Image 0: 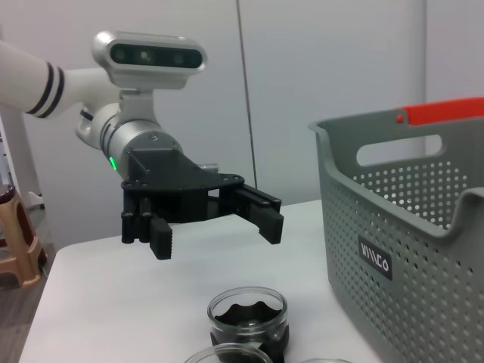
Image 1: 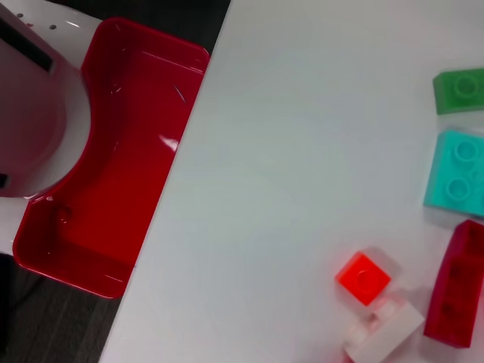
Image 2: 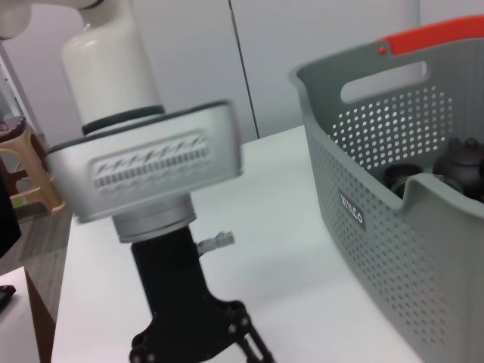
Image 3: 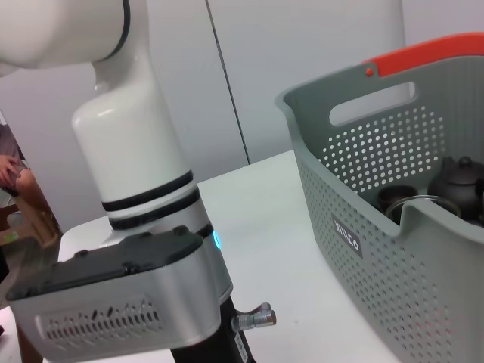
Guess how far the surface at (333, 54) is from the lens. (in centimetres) 85.7
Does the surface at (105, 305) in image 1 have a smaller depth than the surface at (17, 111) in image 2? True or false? True.
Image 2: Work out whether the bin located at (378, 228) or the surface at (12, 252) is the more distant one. surface at (12, 252)
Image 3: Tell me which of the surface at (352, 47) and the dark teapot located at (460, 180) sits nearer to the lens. dark teapot located at (460, 180)
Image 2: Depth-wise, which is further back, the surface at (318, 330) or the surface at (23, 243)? surface at (23, 243)
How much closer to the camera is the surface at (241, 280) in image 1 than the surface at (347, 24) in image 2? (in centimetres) 66.0
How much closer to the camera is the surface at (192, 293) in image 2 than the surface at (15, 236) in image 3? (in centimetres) 191.7
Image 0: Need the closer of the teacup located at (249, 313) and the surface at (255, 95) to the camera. teacup located at (249, 313)
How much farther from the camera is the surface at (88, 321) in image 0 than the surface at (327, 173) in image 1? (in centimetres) 32.9
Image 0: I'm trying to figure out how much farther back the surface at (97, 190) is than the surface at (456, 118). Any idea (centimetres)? 27.5
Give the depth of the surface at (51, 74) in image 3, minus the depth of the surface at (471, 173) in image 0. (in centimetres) 19.3
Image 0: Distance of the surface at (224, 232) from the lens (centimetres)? 74.0
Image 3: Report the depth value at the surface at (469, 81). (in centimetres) 55.1
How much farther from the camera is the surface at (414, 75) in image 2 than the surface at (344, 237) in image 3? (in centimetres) 51.6
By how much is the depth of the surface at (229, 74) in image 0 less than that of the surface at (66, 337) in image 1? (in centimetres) 18.4
